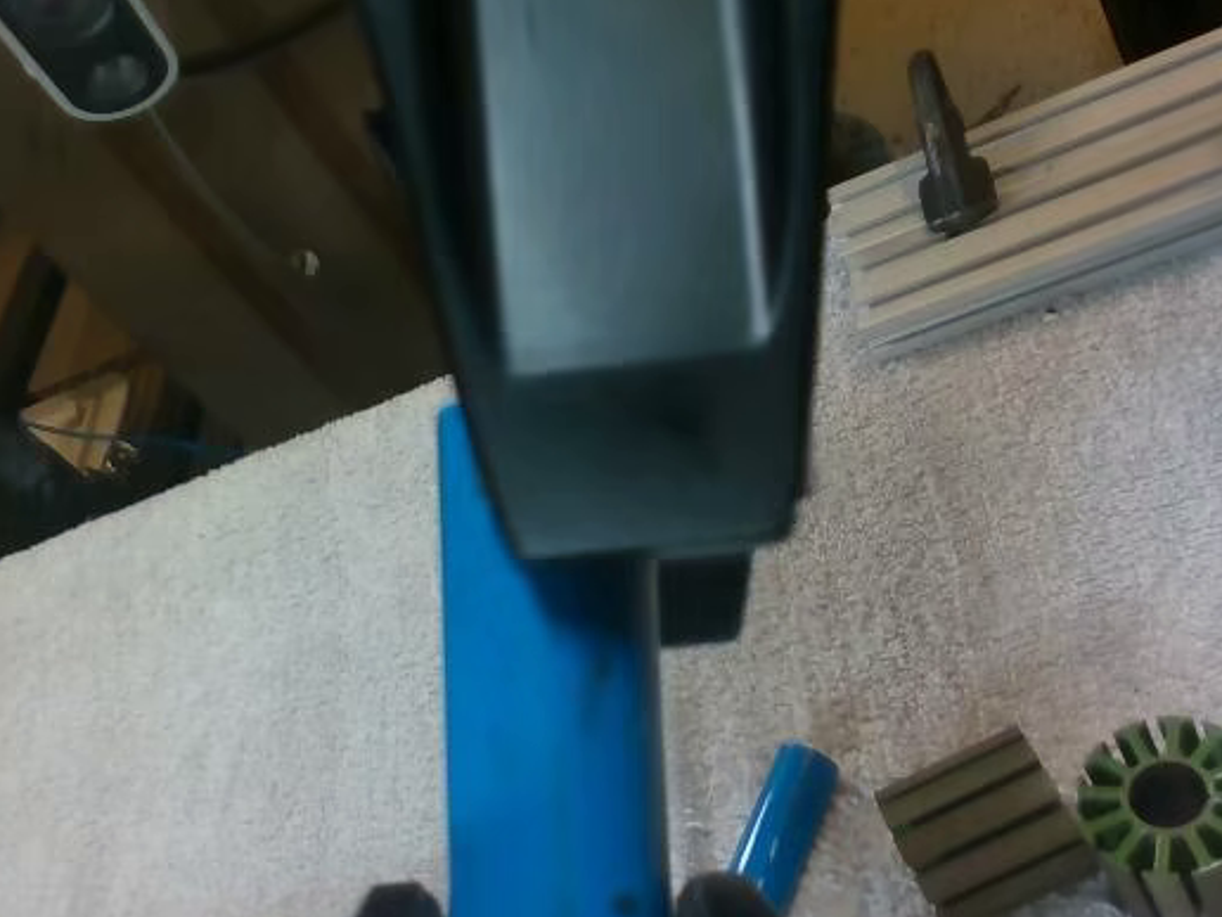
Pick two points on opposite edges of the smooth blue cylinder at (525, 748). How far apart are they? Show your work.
Real size ≈ 1.4 cm
Endpoints: (448, 753), (659, 742)
Size in pixels = sqrt((659 - 448)^2 + (753 - 742)^2) = 211 px
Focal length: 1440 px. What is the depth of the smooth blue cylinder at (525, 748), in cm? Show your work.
Distance = focal length * real size / size in pixels = 1440 * 1.4 / 211 = 9.6 cm
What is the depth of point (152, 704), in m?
0.599
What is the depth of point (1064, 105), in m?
0.507
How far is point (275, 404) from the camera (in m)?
1.762
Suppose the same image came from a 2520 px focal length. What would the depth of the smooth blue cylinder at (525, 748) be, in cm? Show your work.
Distance = focal length * real size / size in pixels = 2520 * 1.4 / 211 = 16.7 cm
